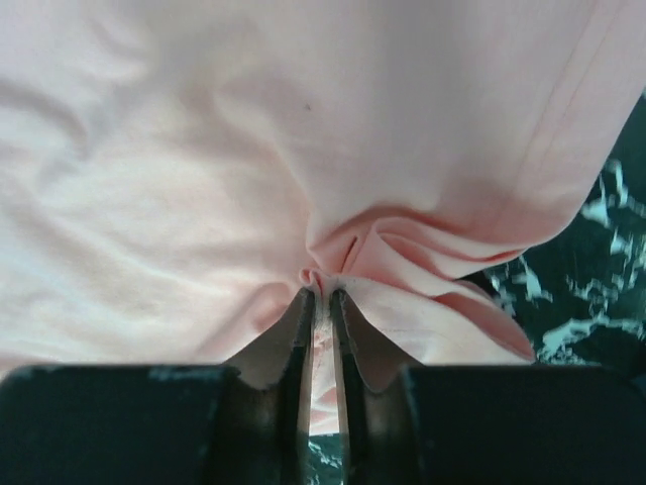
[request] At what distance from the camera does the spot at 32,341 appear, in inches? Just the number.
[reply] 9.0
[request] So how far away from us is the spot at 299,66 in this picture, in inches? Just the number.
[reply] 5.3
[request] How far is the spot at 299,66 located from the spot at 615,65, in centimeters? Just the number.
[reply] 10.2
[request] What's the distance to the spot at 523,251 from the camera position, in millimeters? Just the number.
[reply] 162
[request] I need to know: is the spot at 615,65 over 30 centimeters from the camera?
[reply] no
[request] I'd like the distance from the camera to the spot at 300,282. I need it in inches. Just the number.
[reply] 7.3
